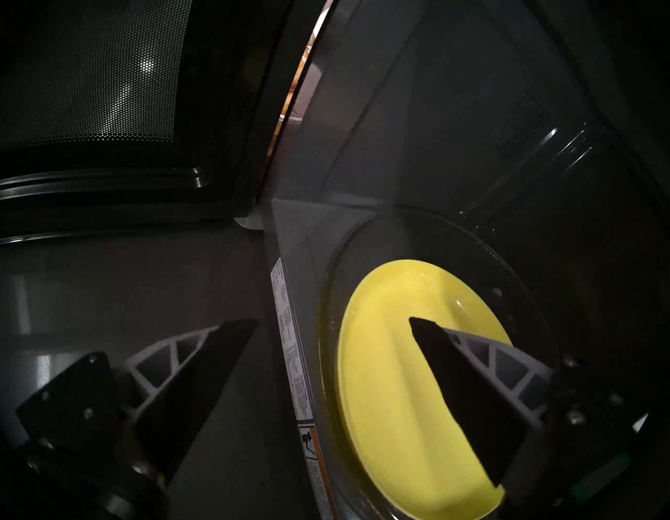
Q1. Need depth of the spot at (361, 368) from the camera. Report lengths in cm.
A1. About 16.6 cm

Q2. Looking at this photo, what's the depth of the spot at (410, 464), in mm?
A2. About 145 mm

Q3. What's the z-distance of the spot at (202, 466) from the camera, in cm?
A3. About 13.8 cm

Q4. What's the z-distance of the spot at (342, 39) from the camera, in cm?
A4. About 12.9 cm

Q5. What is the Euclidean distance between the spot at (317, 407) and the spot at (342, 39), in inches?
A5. About 8.5 in

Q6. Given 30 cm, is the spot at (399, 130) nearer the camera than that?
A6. Yes

